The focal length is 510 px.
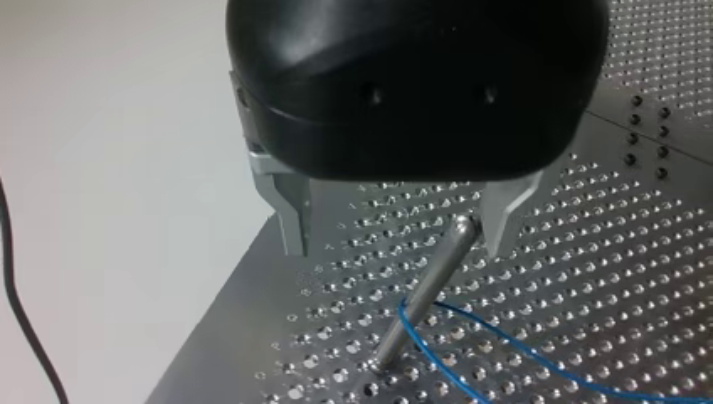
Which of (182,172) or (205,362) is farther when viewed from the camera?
(182,172)

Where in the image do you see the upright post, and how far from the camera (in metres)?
[424, 295], 0.237 metres

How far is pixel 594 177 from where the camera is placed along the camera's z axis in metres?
0.451

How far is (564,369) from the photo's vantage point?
34.1cm

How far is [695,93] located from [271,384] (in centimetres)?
53.6

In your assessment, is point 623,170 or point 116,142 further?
point 623,170

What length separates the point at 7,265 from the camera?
0.260 meters

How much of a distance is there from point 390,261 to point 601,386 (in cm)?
16.1

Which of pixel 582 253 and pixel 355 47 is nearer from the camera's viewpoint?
pixel 355 47

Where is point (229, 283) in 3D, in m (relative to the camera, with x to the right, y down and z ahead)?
(-0.086, 0.043, 0.331)

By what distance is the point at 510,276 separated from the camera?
37.7cm

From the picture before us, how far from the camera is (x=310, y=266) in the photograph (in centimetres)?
34.9

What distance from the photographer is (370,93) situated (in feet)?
0.260

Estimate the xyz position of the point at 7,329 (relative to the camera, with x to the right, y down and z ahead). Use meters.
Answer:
(-0.204, 0.064, 0.295)

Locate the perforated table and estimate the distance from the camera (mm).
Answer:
[591, 278], 388 mm

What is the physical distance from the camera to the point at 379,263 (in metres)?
0.360

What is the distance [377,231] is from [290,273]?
0.073 meters

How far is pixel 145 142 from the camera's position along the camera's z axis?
1.271 feet

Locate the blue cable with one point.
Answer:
[448, 372]

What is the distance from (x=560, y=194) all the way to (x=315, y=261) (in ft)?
0.724
